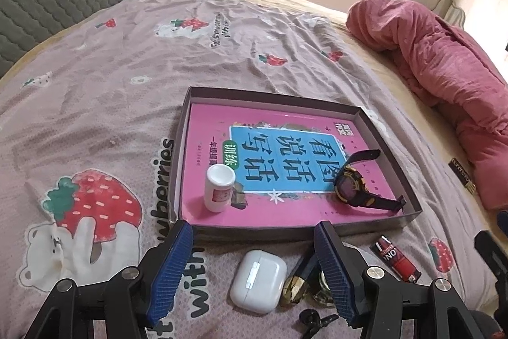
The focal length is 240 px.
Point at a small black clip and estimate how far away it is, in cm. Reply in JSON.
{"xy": [314, 321], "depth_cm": 18.3}
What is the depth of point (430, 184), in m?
0.368
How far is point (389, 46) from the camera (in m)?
0.821
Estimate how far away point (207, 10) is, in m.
0.701
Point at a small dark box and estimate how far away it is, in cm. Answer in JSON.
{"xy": [462, 174], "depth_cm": 41.7}
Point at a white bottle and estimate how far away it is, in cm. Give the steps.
Pixel: (218, 188)
Endpoints: (204, 186), (232, 190)
Span in pixels = √((232 - 204)² + (190 - 186)²) = 28 px
True span ≈ 2.6 cm
Distance from the camera = focal length · true span / span in pixels = 240 · 2.6 / 28 = 22.3 cm
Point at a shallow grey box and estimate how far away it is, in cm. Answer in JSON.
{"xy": [396, 171], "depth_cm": 31.7}
